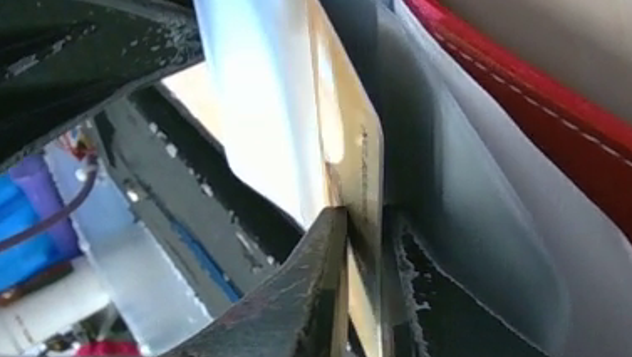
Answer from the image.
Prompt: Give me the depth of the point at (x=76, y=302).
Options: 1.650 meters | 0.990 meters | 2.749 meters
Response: 0.990 meters

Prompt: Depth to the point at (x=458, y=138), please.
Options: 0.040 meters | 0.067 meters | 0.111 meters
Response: 0.111 meters

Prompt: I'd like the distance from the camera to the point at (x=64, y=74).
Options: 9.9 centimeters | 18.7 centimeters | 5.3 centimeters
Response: 18.7 centimeters

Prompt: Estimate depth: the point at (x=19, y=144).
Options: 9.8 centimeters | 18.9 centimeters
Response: 18.9 centimeters

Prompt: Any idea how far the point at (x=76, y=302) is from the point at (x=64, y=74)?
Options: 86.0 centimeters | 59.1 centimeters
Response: 86.0 centimeters

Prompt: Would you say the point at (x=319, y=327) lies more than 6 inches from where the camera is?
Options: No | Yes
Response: No

